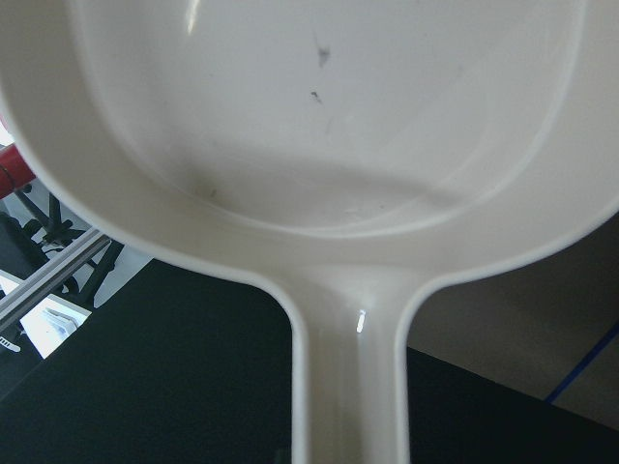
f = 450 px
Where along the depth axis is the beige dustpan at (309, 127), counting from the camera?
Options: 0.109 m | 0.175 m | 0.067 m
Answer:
0.175 m
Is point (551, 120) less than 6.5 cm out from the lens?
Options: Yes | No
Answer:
No
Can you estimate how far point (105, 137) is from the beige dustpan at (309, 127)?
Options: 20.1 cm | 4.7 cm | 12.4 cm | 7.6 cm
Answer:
7.6 cm
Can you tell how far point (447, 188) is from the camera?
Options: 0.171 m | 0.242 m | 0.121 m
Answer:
0.171 m
